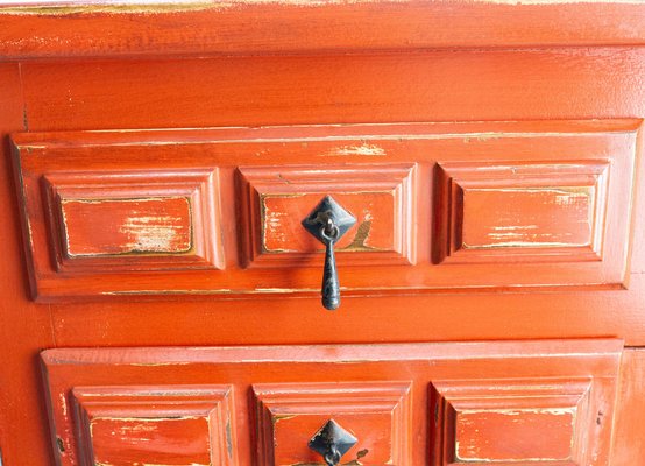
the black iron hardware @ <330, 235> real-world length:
3.3 inches.
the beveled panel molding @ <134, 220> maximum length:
5.1 inches.
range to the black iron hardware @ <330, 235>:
27.8 inches.
